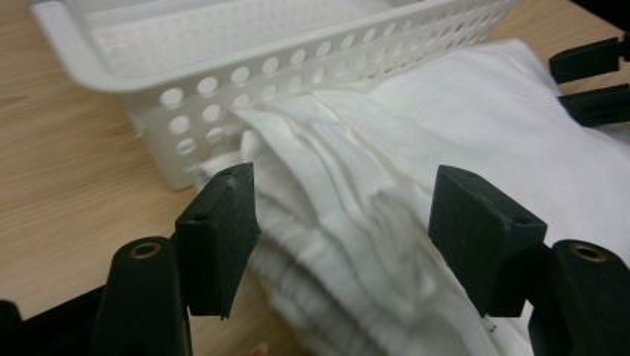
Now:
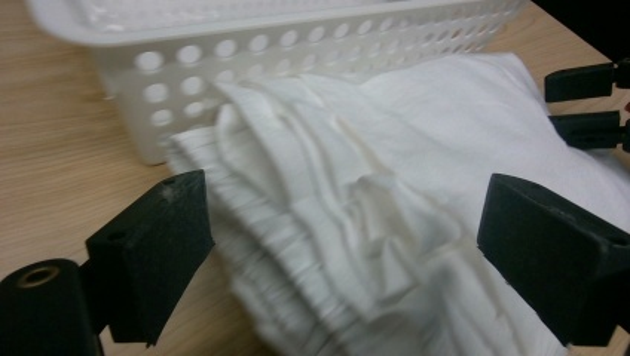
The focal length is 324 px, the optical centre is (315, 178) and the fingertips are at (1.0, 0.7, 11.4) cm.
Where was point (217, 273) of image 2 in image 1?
[253, 288]
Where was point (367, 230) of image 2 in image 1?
[393, 236]
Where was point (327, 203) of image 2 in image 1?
[353, 215]
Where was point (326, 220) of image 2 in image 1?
[354, 230]
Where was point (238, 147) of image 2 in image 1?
[262, 169]
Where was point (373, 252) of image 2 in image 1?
[402, 257]
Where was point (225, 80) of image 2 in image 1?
[242, 107]
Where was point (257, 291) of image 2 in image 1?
[297, 305]
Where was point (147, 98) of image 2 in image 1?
[172, 130]
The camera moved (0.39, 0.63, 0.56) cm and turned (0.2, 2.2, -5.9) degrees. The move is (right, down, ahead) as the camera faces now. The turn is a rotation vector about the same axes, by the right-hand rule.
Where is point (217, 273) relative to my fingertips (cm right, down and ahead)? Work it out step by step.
In image 1: (253, 288)
Lens distortion: small
Without the rotation = (253, 288) rotated by (-0.2, -2.2, 5.9) degrees = (229, 283)
Shift in x = 229 - 217 = 12 px
Pixels from centre = 229 - 315 = -86 px
Depth = (focal length × move right - pixels from centre × move ahead) / shift = (324 × 0.39 - (-86) × 0.56) / 12 = (126.36 - (-48.16)) / 12 = 174.52 / 12 = 14.5 cm
Right of the camera = (x - centre x) × depth / focal length = (217 - 315) × 14.5 / 324 = -4.4 cm
Down from the camera = (y - centre y) × depth / focal length = (273 - 178) × 14.5 / 324 = 4.3 cm
Offset = (right, down, depth) - fingertips = (-4.4, 4.3, 14.5) - (1.0, 0.7, 11.4) = (-5.4, 3.6, 3.1) cm
Between the fingers? no
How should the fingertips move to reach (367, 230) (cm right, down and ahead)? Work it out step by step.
In image 1: (393, 236)
Lens distortion: small
Without the rotation = (393, 236) rotated by (-0.2, -2.2, 5.9) degrees = (374, 244)
Shift in y = 244 - 230 = 14 px
Pixels from centre = 244 - 178 = 66 px
Depth = (focal length × move down - pixels from centre × move ahead) / shift = (324 × 0.63 - 66 × 0.56) / 14 = (204.12 - 36.96) / 14 = 167.16 / 14 = 11.9 cm
Right of the camera = (x - centre x) × depth / focal length = (367 - 315) × 11.9 / 324 = 1.9 cm
Down from the camera = (y - centre y) × depth / focal length = (230 - 178) × 11.9 / 324 = 1.9 cm
Offset = (right, down, depth) - fingertips = (1.9, 1.9, 11.9) - (1.0, 0.7, 11.4) = (0.9, 1.2, 0.5) cm
Between the fingers? maybe
